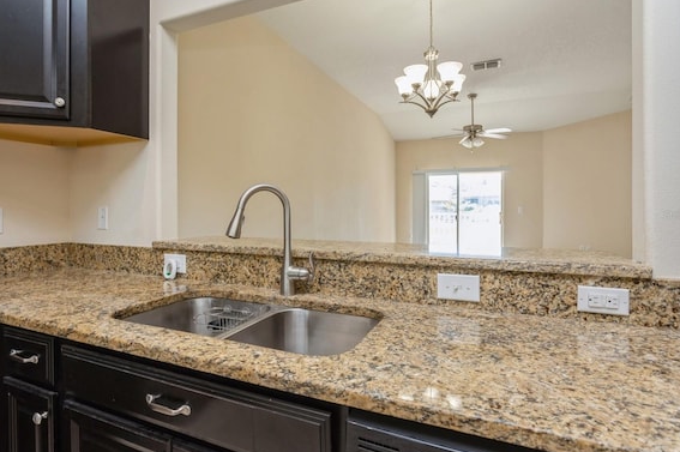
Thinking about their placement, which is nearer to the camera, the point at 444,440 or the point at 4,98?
the point at 444,440

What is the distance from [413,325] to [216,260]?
883 mm

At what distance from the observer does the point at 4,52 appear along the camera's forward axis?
1232mm

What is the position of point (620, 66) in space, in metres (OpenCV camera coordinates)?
(2.94, -1.68, 4.09)

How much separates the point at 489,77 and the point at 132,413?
4.68 m

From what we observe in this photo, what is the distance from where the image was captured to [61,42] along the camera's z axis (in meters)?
1.29

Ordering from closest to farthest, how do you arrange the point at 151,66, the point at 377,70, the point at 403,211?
the point at 151,66 → the point at 377,70 → the point at 403,211

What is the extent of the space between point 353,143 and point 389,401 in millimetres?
4604

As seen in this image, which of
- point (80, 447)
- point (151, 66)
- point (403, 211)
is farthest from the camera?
point (403, 211)

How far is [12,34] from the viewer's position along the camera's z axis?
124 cm

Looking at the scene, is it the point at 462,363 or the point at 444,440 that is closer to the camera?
the point at 444,440

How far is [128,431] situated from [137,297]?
0.48m

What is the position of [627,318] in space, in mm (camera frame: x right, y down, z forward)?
(757, 242, 1047)

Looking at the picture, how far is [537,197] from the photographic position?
7.14 meters

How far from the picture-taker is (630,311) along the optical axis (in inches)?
41.2

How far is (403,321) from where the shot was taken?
1.07 metres

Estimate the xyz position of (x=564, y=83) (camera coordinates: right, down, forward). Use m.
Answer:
(2.69, -1.72, 4.66)

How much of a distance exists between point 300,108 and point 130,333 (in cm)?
285

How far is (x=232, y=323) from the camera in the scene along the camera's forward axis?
1.40 meters

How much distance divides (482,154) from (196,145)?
6.42m

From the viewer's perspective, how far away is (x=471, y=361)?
805mm

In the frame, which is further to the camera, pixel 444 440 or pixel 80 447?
pixel 80 447

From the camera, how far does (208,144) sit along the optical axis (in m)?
2.29
